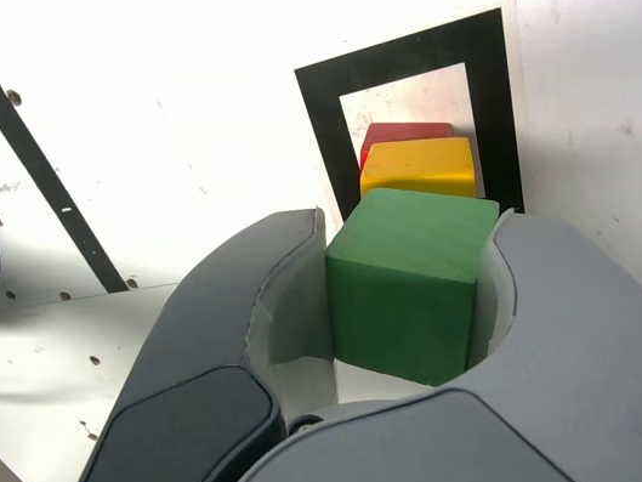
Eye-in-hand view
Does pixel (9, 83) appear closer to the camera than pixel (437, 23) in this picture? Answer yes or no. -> No
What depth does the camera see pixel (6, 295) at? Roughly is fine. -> Roughly 37 cm
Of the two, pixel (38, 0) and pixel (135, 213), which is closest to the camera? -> Pixel (38, 0)
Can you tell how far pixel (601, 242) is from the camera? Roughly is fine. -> Roughly 25 cm
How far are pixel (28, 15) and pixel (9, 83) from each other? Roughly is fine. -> Roughly 4 cm
